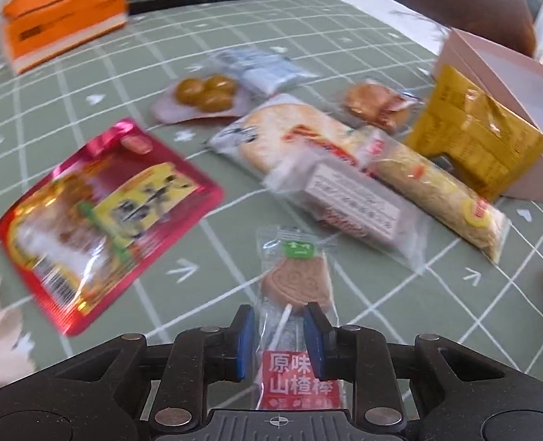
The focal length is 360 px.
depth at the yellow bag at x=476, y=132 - 21.8 cm
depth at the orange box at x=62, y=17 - 30.4 cm
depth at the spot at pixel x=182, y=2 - 43.1 cm
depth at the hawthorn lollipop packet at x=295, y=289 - 16.3 cm
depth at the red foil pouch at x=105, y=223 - 18.8 cm
